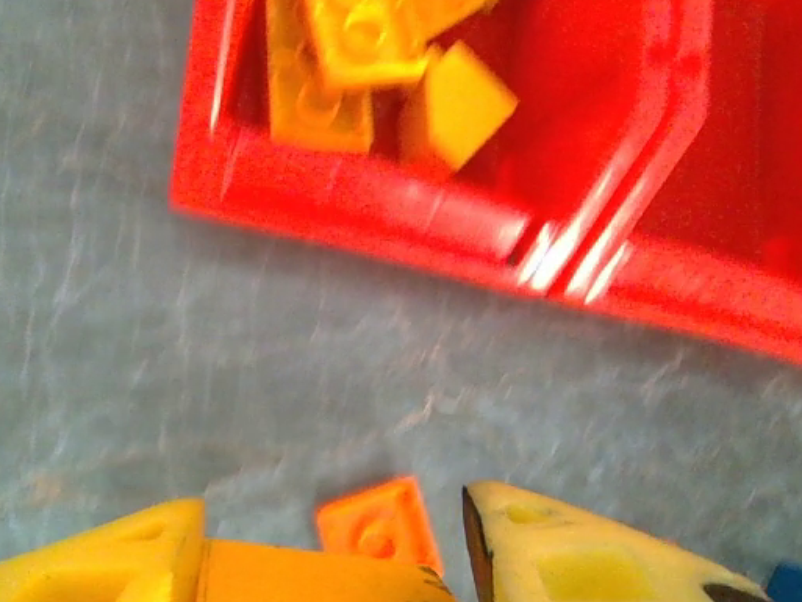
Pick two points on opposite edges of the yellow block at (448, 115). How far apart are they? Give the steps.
Physical span: about 2.8 cm
Opposite edges: (418, 87), (481, 146)
Apparent span = sqrt((481 - 418)^2 + (146 - 87)^2) = 86 px
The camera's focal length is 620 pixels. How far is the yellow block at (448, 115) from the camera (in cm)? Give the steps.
Depth = focal length * physical span / apparent span = 620 * 2.8 / 86 = 20.2 cm
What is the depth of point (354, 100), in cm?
19.4
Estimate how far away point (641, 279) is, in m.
0.193
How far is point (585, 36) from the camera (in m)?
0.188
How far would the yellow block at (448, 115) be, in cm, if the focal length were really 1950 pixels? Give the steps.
Depth = focal length * physical span / apparent span = 1950 * 2.8 / 86 = 63.5 cm
